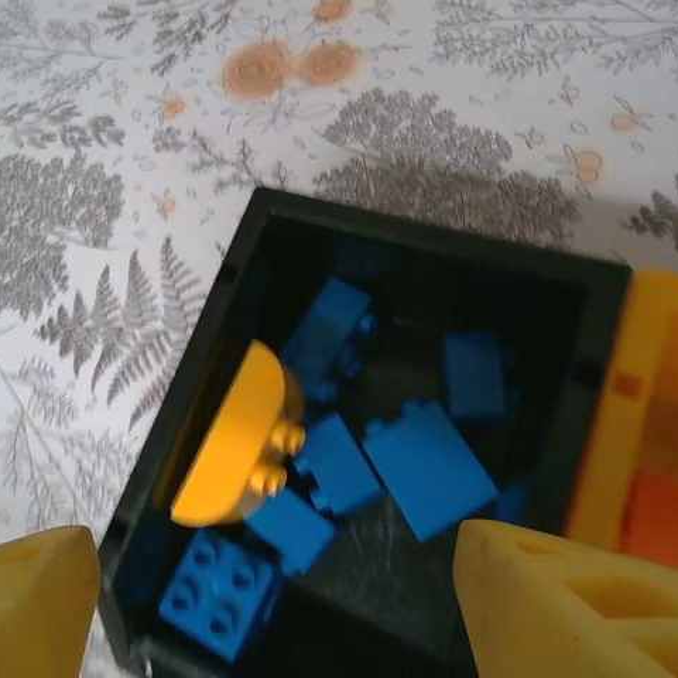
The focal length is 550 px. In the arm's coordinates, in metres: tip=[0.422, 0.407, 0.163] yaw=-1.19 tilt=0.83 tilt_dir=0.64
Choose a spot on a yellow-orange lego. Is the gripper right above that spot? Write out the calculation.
Yellow-orange lego: pixel (235, 472)
Going straight down, the gripper lands at: (369, 545)
Offset right in the picture: about -0.034 m
Offset up in the picture: about 0.023 m
Picture right, in the arm's axes = (cos(yaw), sin(yaw)) = (cos(-1.19), sin(-1.19)) = (0.372, -0.928)
Picture up, in the arm's axes = (-sin(yaw), cos(yaw)) = (0.928, 0.372)
Move = offset right * picture right + offset up * picture up = -0.034 * (0.372, -0.928) + 0.023 * (0.928, 0.372) = (0.009, 0.040) m
New position = tip + move = (0.422, 0.407) + (0.009, 0.040) = (0.431, 0.447) m
Distance to move = sqrt(0.009^2 + 0.040^2) = 0.041 m
Lined up (within 0.02 m)? 0.041 >= 0.02, so no
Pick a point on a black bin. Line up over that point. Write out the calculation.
Black bin: pixel (373, 608)
Going straight down, the gripper lands at: (369, 545)
Offset right in the picture: about 0.000 m
Offset up in the picture: about -0.022 m
Picture right, in the arm's axes = (cos(yaw), sin(yaw)) = (cos(-1.19), sin(-1.19)) = (0.372, -0.928)
Picture up, in the arm's axes = (-sin(yaw), cos(yaw)) = (0.928, 0.372)
Move = offset right * picture right + offset up * picture up = 0.000 * (0.372, -0.928) + (-0.022) * (0.928, 0.372) = (-0.020, -0.008) m
New position = tip + move = (0.422, 0.407) + (-0.020, -0.008) = (0.402, 0.399) m
Distance to move = sqrt((-0.020)^2 + (-0.008)^2) = 0.022 m
Lined up already (within 0.02 m)? 0.022 >= 0.02, so no
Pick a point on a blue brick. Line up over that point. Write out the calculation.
Blue brick: pixel (219, 596)
Going straight down, the gripper lands at: (369, 545)
Offset right in the picture: about -0.048 m
Offset up in the picture: about -0.015 m
Picture right, in the arm's axes = (cos(yaw), sin(yaw)) = (cos(-1.19), sin(-1.19)) = (0.372, -0.928)
Picture up, in the arm's axes = (-sin(yaw), cos(yaw)) = (0.928, 0.372)
Move = offset right * picture right + offset up * picture up = -0.048 * (0.372, -0.928) + (-0.015) * (0.928, 0.372) = (-0.032, 0.039) m
New position = tip + move = (0.422, 0.407) + (-0.032, 0.039) = (0.390, 0.446) m
Distance to move = sqrt((-0.032)^2 + 0.039^2) = 0.050 m
Lined up already (within 0.02 m)? 0.050 >= 0.02, so no
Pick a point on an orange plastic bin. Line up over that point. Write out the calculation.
Orange plastic bin: pixel (647, 480)
Going straight down, the gripper lands at: (369, 545)
Offset right in the picture: about 0.090 m
Offset up in the picture: about 0.017 m
Picture right, in the arm's axes = (cos(yaw), sin(yaw)) = (cos(-1.19), sin(-1.19)) = (0.372, -0.928)
Picture up, in the arm's axes = (-sin(yaw), cos(yaw)) = (0.928, 0.372)
Move = offset right * picture right + offset up * picture up = 0.090 * (0.372, -0.928) + 0.017 * (0.928, 0.372) = (0.049, -0.077) m
New position = tip + move = (0.422, 0.407) + (0.049, -0.077) = (0.471, 0.330) m
Distance to move = sqrt(0.049^2 + (-0.077)^2) = 0.091 m
Lined up already (within 0.02 m)? 0.091 >= 0.02, so no
